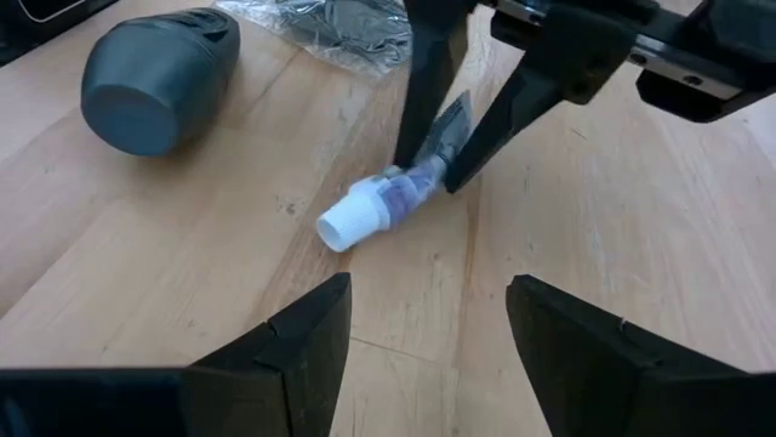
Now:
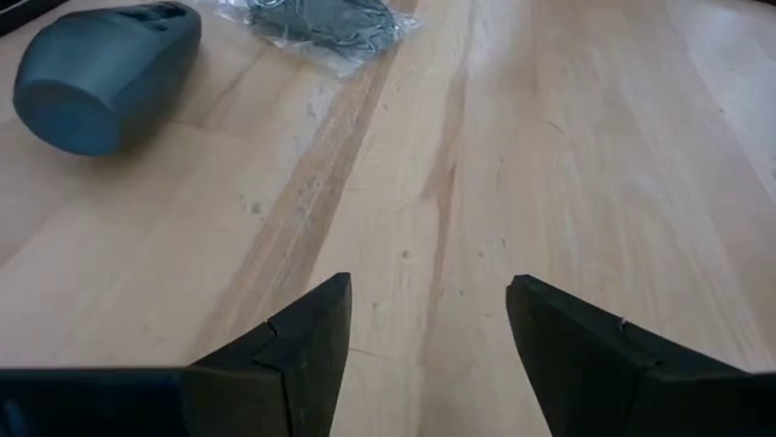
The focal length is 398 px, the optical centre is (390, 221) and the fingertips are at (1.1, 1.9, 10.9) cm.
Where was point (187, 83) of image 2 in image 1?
[230, 87]
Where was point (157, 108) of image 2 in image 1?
[208, 112]
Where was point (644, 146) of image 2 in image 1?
[668, 155]
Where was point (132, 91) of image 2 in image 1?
[192, 96]
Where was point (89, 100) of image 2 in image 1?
[153, 104]
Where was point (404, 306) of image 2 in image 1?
[436, 307]
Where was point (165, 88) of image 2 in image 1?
[216, 92]
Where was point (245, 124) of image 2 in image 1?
[280, 127]
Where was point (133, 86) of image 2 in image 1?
[193, 91]
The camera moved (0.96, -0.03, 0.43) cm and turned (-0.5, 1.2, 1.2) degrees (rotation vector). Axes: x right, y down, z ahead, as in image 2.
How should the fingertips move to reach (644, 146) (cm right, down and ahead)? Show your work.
Match in image 1: (668, 155)
Lens distortion: small
With the camera's turn undone = (668, 155) rotated by (0.5, -1.2, -1.2) degrees = (655, 147)
Disparity in x = 655 - 644 = 11 px
Pixels from centre = 655 - 390 = 265 px
Depth = (focal length * move right - pixels from centre * move ahead) / disparity = (398 * 0.96 - 265 * 0.43) / 11 = (382.08 - 113.95) / 11 = 268.13 / 11 = 24.4 cm
Right of the camera ≈ 15.8 cm
Down from the camera ≈ -4.7 cm
From the fingertips = (right, down, depth) - fingertips = (15.8, -4.7, 24.4) - (1.1, 1.9, 10.9) = (14.7, -6.6, 13.5) cm
Is that point where the fingertips would close? no
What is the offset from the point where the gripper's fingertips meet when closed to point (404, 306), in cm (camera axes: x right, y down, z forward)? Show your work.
Match in image 1: (436, 307)
Lens distortion: small
With the camera's turn undone = (436, 307) rotated by (0.5, -1.2, -1.2) degrees = (429, 302)
Disparity in x = 429 - 404 = 25 px
Pixels from centre = 429 - 390 = 39 px
Depth = (focal length * move right - pixels from centre * move ahead) / disparity = (398 * 0.96 - 39 * 0.43) / 25 = (382.08 - 16.77) / 25 = 365.31 / 25 = 14.6 cm
Right of the camera = (x - centre x) * depth / focal length = (404 - 390) * 14.6 / 398 = 0.5 cm
Down from the camera = (y - centre y) * depth / focal length = (306 - 221) * 14.6 / 398 = 3.1 cm
From the fingertips = (right, down, depth) - fingertips = (0.5, 3.1, 14.6) - (1.1, 1.9, 10.9) = (-0.6, 1.2, 3.7) cm
Is that point where the fingertips would close? no
